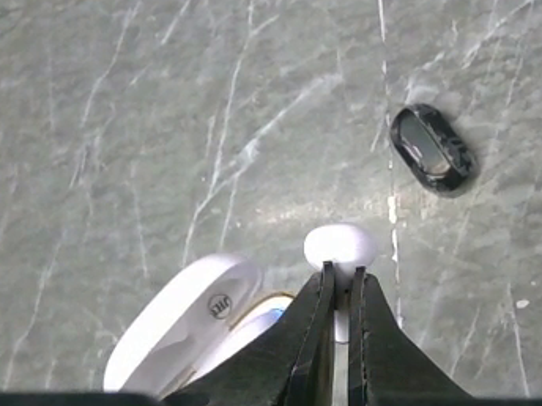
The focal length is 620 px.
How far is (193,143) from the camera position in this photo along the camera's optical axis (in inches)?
20.50

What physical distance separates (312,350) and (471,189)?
34.3cm

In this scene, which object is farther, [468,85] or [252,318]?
[468,85]

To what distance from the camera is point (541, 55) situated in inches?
15.78

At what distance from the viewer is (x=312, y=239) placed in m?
0.152

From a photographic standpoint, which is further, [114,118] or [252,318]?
[114,118]

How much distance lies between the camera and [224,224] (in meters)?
0.498

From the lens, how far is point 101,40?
578 millimetres

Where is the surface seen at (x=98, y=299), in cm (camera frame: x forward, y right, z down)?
(54.6, -14.3, 8.2)

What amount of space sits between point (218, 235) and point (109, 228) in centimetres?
10.6

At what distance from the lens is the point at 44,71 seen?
0.604 m

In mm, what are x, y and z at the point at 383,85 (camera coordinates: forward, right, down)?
(451, 83, -86)

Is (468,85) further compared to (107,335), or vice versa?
(107,335)

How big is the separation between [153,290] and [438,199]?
24.4 centimetres

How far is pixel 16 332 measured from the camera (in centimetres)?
58.3

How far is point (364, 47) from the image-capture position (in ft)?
1.514

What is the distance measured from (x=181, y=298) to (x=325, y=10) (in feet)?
1.202
